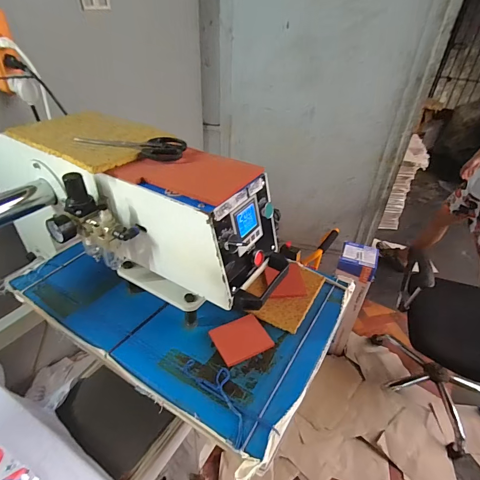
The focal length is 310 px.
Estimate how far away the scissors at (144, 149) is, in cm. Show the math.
Opposite edges: (76, 142), (186, 143)
True span across the view ≈ 18.4 cm
Span in the image = sqrt((186 - 76)^2 + (143 - 142)^2) = 110 px
Distance = focal length * true span / span in the image = 310 * 18.4 / 110 = 51.9 cm
